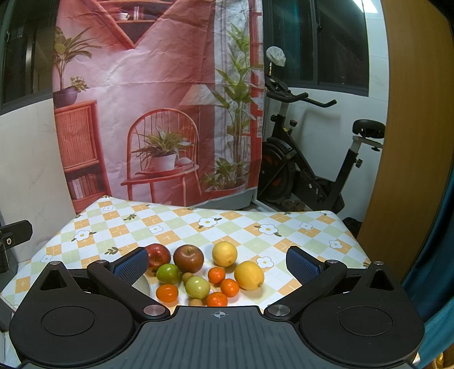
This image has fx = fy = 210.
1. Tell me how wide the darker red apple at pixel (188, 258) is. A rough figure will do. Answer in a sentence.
The darker red apple at pixel (188, 258) has a width of 7 cm.
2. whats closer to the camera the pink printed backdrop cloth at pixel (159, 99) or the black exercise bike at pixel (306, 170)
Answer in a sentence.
Checking the pink printed backdrop cloth at pixel (159, 99) against the black exercise bike at pixel (306, 170), the one with less depth is the pink printed backdrop cloth.
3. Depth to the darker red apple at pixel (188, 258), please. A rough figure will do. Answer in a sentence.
The darker red apple at pixel (188, 258) lies at roughly 42 cm from the camera.
